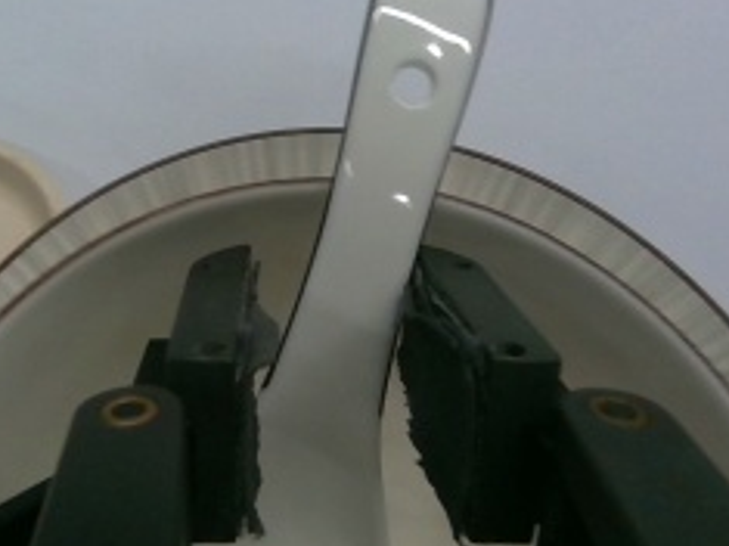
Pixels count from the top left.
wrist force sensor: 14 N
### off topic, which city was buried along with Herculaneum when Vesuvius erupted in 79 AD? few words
Pompeii

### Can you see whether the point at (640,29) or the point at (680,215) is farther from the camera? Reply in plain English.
It would be the point at (640,29).

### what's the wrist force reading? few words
14 N

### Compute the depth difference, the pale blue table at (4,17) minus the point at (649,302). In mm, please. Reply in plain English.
By about 57 mm.

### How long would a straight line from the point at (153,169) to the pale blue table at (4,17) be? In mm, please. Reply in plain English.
Around 112 mm, point to point.

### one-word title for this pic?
Spoon

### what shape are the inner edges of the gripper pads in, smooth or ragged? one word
Ragged

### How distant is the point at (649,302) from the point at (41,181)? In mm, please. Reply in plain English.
143 mm or so.

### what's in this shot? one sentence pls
A dark two-jaw gripper is around the handle of a white spoon that sits in a round, cream-coloured dish with a patterned rim.

